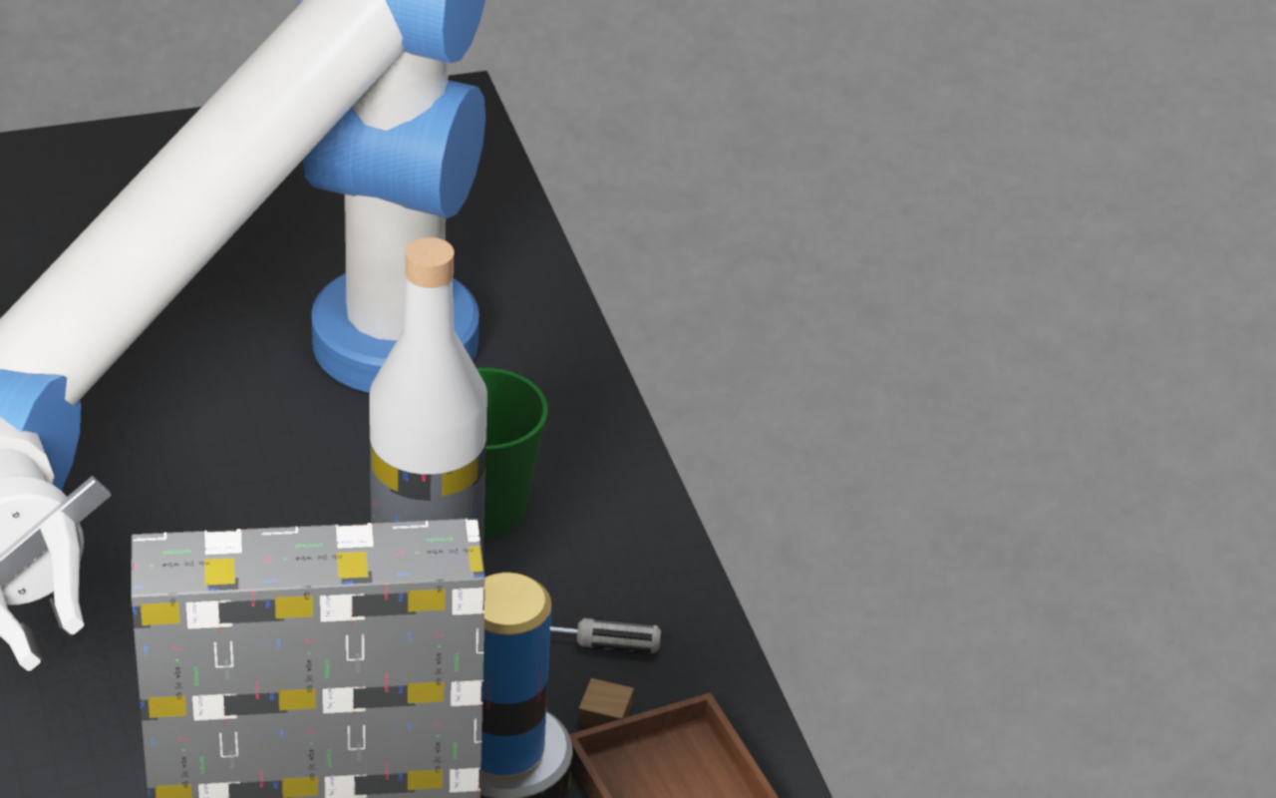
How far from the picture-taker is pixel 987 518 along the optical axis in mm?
3285

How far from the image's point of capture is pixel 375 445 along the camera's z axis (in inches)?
74.37

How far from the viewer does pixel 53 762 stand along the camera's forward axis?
1871mm

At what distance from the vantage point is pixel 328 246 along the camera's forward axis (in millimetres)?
2305

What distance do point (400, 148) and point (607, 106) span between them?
1.854 meters

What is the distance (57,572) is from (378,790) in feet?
0.752

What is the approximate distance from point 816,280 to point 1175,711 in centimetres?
80.0

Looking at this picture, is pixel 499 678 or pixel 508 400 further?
pixel 508 400

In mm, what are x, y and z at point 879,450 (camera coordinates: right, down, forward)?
(280, 60, 3366)

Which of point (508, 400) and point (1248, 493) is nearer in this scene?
point (508, 400)

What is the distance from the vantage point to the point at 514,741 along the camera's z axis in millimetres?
1810

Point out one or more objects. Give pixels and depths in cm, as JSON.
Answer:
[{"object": "screwdriver", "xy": [616, 635], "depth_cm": 196.1}, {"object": "block", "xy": [604, 703], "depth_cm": 191.5}]

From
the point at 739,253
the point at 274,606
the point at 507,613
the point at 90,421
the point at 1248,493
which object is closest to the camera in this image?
the point at 274,606

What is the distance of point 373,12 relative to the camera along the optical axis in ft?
6.439

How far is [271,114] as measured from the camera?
75.95 inches

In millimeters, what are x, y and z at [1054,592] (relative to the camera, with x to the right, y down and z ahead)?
(458, 212, 3197)

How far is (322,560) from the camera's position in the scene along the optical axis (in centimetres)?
161.7

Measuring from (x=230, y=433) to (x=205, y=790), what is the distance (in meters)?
0.480
